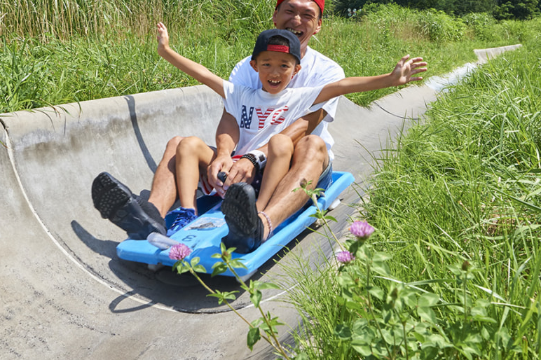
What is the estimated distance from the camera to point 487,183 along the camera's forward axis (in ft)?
6.90

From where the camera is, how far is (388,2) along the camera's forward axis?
41.7 metres

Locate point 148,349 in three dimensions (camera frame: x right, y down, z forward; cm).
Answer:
(-48, 67, 217)

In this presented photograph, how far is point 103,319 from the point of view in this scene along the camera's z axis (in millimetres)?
2384

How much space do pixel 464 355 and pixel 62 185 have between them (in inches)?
92.1

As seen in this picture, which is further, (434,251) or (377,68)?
(377,68)

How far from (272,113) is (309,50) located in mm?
682

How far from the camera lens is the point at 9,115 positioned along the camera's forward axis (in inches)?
110

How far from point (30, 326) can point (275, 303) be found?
101 centimetres

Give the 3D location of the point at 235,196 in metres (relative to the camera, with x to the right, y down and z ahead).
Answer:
(-0.15, 0.07, 2.30)

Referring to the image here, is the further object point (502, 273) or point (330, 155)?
point (330, 155)

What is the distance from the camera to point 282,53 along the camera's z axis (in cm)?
310

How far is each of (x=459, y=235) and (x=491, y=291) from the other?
1.93 feet

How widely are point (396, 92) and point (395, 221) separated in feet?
20.0

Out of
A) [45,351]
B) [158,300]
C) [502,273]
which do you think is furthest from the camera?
[158,300]

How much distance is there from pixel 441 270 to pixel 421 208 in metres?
0.62

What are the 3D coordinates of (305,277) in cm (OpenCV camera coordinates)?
(12, 33, 188)

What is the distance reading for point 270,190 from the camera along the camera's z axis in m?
2.83

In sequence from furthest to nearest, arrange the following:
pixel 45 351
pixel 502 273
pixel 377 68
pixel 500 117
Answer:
1. pixel 377 68
2. pixel 500 117
3. pixel 45 351
4. pixel 502 273

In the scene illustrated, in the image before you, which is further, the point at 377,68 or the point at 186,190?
the point at 377,68

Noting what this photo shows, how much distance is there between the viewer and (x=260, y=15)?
302 inches

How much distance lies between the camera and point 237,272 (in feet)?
8.16

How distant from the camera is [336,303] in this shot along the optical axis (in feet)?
5.30
